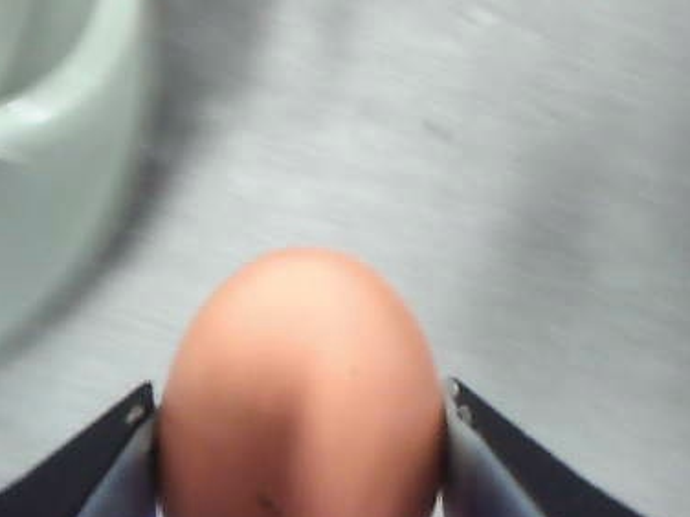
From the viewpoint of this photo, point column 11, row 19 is 20.2 centimeters away.
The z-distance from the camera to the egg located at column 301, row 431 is 10.5 centimeters.
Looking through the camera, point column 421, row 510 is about 11.5 centimeters away.
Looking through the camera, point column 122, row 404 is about 11.8 centimeters away.
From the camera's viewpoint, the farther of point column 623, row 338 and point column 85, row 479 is point column 623, row 338.
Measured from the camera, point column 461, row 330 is 29.4 centimeters away.
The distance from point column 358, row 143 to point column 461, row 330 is 8.0 centimeters.
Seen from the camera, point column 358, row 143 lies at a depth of 31.3 centimeters.
